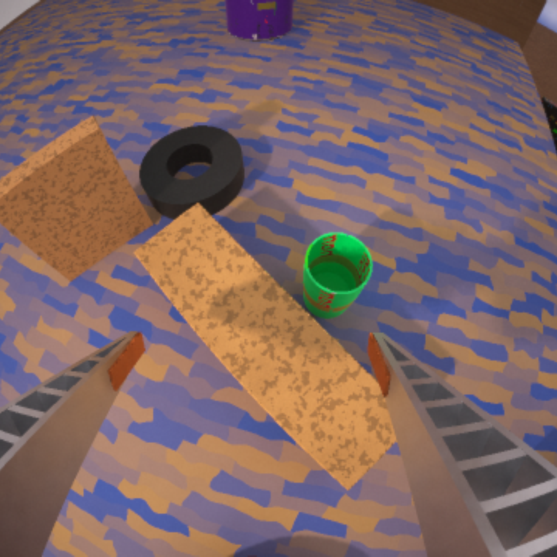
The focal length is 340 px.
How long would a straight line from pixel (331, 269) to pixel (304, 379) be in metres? ~0.07 m
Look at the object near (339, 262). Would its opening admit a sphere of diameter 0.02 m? Yep
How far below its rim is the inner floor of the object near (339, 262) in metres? ~0.04 m
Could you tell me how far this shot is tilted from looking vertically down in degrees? ~23 degrees
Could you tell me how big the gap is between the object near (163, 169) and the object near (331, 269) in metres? ~0.07 m
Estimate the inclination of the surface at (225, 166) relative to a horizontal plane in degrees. ~0 degrees
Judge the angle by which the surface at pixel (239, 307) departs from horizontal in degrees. ~0 degrees
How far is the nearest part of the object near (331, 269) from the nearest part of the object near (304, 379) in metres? ~0.01 m
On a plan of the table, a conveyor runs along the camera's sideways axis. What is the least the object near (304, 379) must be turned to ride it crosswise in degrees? ~42 degrees
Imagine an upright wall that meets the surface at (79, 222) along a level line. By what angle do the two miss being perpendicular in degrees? ~90 degrees
